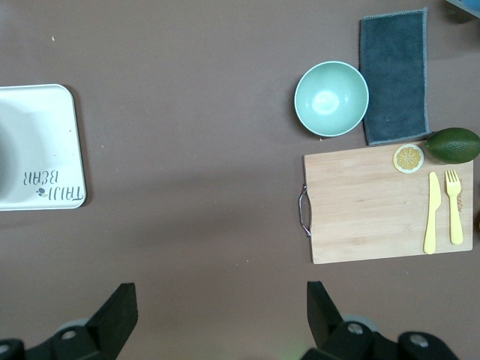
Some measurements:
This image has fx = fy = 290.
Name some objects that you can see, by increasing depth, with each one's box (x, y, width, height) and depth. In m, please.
green avocado: [425, 128, 55, 36], 0.508 m
dark blue cloth: [360, 8, 70, 137], 0.546 m
teal bowl: [294, 61, 75, 75], 0.564 m
lemon slice: [393, 144, 31, 29], 0.570 m
yellow fork: [446, 170, 17, 74], 0.570 m
yellow knife: [424, 172, 17, 82], 0.580 m
wooden cutting board: [304, 142, 169, 122], 0.595 m
white tray: [0, 84, 86, 127], 0.626 m

